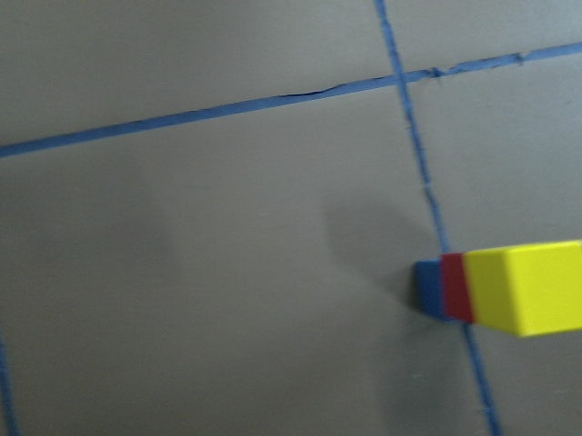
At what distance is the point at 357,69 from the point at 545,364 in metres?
0.323

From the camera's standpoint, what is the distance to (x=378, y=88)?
1.306 feet

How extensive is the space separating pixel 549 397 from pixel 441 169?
0.755ft

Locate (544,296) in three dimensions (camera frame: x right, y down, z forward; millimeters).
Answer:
(143, 43, 239)

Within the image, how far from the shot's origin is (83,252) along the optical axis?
1.194 ft

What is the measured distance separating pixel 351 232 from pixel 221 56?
200 millimetres

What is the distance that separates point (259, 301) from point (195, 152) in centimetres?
14.5

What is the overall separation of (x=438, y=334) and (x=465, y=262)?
0.382 ft

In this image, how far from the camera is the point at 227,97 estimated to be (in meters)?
0.386

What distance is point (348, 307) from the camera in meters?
0.377

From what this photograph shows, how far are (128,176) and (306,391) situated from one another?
244 millimetres

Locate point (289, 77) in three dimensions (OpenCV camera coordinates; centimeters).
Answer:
(-0.2, -13.3, 39.2)

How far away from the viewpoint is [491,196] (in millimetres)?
397

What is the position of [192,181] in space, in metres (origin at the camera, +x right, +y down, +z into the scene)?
(-0.088, -0.035, 0.377)

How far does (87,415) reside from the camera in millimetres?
352

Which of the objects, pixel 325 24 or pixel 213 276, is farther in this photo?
pixel 325 24

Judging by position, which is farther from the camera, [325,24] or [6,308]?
[325,24]

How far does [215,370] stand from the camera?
36.4 centimetres

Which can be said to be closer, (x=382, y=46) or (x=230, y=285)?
(x=230, y=285)

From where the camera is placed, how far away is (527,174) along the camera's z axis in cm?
40.2

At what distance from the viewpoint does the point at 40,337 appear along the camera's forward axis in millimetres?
355
